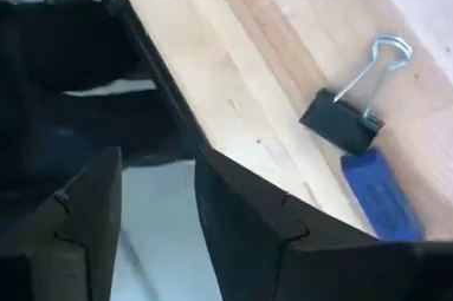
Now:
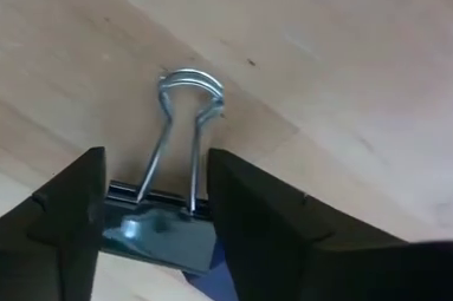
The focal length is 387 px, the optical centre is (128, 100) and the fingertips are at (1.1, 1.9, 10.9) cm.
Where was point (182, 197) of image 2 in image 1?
[359, 109]
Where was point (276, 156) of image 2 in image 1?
[437, 115]
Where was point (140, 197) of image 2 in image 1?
[335, 101]
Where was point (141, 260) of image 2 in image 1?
[326, 139]
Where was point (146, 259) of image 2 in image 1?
[329, 139]
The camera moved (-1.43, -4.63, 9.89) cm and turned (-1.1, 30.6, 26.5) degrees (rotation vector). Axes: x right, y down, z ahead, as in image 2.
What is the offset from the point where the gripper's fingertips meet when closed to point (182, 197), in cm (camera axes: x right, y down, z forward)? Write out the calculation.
Same point in image 1: (359, 109)
Lens distortion: small
Corrected for the turn = (359, 109) rotated by (1.1, -30.6, -26.5) degrees = (118, 55)
Disparity in y = 55 - 197 = -142 px
Pixels from centre = 55 - 100 = -45 px
Depth = (focal length * move down - pixels from centre * move ahead) / disparity = (387 * (-4.63) - (-45) * 9.89) / (-142) = (-1791.81 - (-445.05)) / (-142) = -1346.76 / (-142) = 9.5 cm
Right of the camera = (x - centre x) * depth / focal length = (182 - 128) * 9.5 / 387 = 1.3 cm
Down from the camera = (y - centre y) * depth / focal length = (197 - 100) * 9.5 / 387 = 2.4 cm
From the fingertips = (right, down, depth) - fingertips = (1.3, 2.4, 9.5) - (1.1, 1.9, 10.9) = (0.2, 0.5, -1.4) cm
Would the fingertips close on that exact spot? yes
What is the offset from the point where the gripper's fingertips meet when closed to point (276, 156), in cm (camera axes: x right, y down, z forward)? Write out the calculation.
Same point in image 1: (437, 115)
Lens distortion: small
Corrected for the turn = (437, 115) rotated by (1.1, -30.6, -26.5) degrees = (168, 36)
Disparity in y = 36 - 156 = -120 px
Pixels from centre = 36 - 100 = -64 px
Depth = (focal length * move down - pixels from centre * move ahead) / disparity = (387 * (-4.63) - (-64) * 9.89) / (-120) = (-1791.81 - (-632.96)) / (-120) = -1158.85 / (-120) = 9.7 cm
Right of the camera = (x - centre x) * depth / focal length = (276 - 128) * 9.7 / 387 = 3.7 cm
Down from the camera = (y - centre y) * depth / focal length = (156 - 100) * 9.7 / 387 = 1.4 cm
From the fingertips = (right, down, depth) - fingertips = (3.7, 1.4, 9.7) - (1.1, 1.9, 10.9) = (2.6, -0.5, -1.2) cm
Would the fingertips close on that exact spot? maybe
